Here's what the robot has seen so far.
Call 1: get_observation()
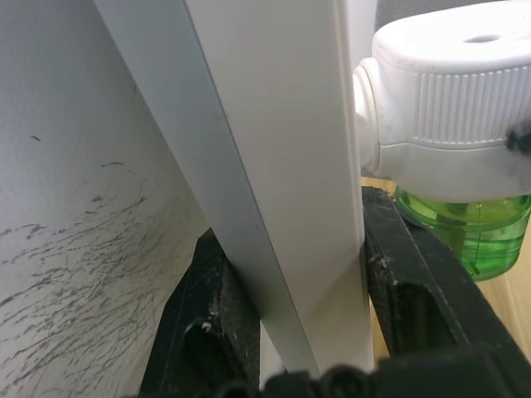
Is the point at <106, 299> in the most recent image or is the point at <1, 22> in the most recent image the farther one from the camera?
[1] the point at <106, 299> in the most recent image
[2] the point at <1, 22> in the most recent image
[1]
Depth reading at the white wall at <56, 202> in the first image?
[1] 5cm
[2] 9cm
[2]
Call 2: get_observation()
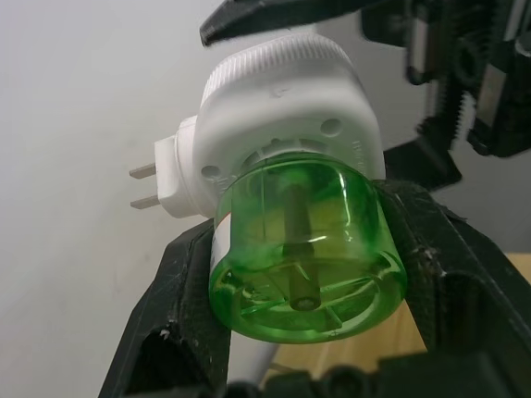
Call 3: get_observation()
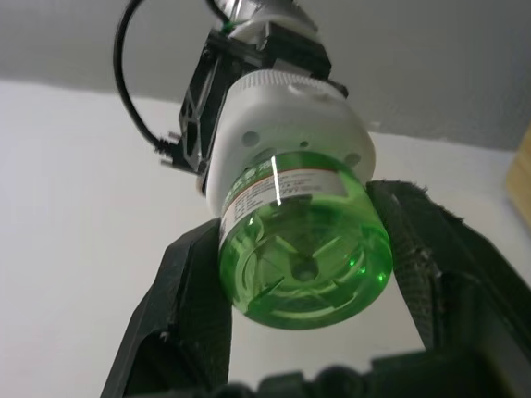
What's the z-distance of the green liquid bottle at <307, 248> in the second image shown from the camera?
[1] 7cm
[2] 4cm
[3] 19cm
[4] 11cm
[1]
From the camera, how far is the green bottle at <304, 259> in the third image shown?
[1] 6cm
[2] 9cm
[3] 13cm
[2]
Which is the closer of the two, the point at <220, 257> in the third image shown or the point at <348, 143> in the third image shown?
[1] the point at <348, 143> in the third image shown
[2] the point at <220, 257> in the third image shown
[2]
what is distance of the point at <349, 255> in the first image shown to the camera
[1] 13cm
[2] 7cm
[2]
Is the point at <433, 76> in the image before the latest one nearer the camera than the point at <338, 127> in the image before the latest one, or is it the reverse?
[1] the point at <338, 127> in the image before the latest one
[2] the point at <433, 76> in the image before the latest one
[1]
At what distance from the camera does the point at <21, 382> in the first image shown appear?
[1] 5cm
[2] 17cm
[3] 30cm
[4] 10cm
[4]
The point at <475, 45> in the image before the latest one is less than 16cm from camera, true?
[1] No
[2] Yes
[2]
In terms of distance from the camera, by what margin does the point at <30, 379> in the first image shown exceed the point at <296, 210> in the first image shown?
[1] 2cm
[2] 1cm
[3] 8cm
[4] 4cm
[4]
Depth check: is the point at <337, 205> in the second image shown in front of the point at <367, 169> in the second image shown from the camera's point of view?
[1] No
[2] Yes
[2]
